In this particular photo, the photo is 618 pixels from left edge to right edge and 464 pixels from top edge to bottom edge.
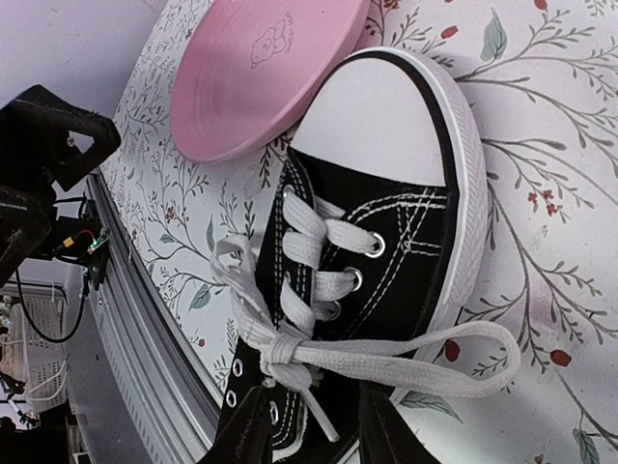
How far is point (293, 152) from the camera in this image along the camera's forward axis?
12.8 cm

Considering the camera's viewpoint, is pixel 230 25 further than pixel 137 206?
No

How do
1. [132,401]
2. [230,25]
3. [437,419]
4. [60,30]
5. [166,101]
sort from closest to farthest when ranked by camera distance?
[437,419], [230,25], [132,401], [166,101], [60,30]

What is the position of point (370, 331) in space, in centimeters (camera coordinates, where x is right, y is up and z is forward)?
(2.1, -3.6, 11.2)

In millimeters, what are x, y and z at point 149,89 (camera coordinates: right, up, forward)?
(-226, 197, 395)

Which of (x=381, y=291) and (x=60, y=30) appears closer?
(x=381, y=291)

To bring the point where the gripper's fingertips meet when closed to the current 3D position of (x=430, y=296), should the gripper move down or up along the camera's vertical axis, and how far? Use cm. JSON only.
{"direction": "up", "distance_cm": 3.1}

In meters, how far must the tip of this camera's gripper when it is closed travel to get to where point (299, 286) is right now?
0.039

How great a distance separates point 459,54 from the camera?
0.412ft

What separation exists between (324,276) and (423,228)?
0.037 meters

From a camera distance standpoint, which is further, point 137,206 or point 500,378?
point 137,206

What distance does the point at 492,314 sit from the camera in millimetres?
106

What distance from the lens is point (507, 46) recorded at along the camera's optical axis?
111 millimetres

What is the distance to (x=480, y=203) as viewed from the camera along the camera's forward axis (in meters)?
0.098

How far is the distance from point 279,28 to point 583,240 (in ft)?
0.736

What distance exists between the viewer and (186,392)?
0.227 m

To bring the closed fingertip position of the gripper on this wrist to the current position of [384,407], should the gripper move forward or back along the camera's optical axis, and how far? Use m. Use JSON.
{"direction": "back", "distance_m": 0.018}

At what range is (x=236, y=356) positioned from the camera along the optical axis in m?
0.144

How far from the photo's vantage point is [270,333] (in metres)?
0.111

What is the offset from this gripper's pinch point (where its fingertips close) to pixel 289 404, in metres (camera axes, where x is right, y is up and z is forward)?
(-0.009, -0.009, 0.012)

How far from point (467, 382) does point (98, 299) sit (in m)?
0.476

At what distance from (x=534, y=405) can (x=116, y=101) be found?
74.0 centimetres

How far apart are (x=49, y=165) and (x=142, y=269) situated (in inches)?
6.72

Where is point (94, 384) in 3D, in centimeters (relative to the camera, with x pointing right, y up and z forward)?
(-34.3, -24.3, 40.5)

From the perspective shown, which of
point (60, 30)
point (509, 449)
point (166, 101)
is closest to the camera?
point (509, 449)

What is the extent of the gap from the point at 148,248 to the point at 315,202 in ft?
0.798

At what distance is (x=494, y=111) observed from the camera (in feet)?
0.374
